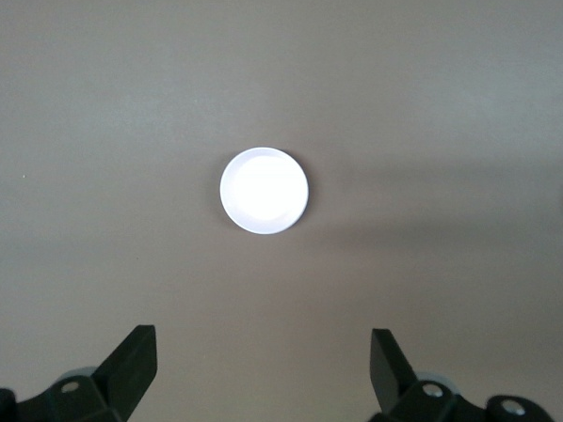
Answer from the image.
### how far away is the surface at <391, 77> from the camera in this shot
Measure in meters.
about 0.507 m

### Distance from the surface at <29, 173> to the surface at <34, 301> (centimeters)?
about 20.4 cm

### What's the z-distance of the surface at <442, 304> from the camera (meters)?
about 0.561 m

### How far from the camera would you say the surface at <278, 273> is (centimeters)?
about 56.2 cm

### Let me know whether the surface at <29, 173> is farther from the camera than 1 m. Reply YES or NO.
NO

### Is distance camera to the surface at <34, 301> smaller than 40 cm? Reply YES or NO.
NO

